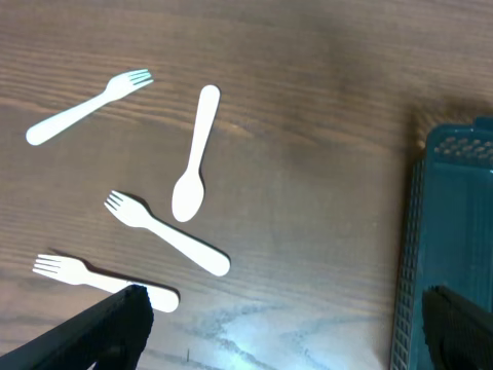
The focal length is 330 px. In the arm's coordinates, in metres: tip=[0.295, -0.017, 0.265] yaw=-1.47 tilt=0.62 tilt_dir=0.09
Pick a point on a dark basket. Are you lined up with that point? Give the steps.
Dark basket: at (464, 236)
Where the gripper would land if lowered straight down: (279, 256)
Error right in the image ≈ 0.206 m
Error up in the image ≈ 0.022 m
Image right, in the arm's axes = (cos(yaw), sin(yaw)) = (cos(-1.47), sin(-1.47)) = (0.101, -0.995)
Image up, in the arm's axes = (-sin(yaw), cos(yaw)) = (0.995, 0.101)
Move = error right × image right + error up × image up = 0.206 × (0.101, -0.995) + 0.022 × (0.995, 0.101) = (0.043, -0.203) m
Target = tip + move = (0.295, -0.017) + (0.043, -0.203) = (0.338, -0.220) m
Length of the move = √(0.043² + (-0.203)²) = 0.208 m
Lined up (within 0.02 m)? 0.208 ≥ 0.02, so no
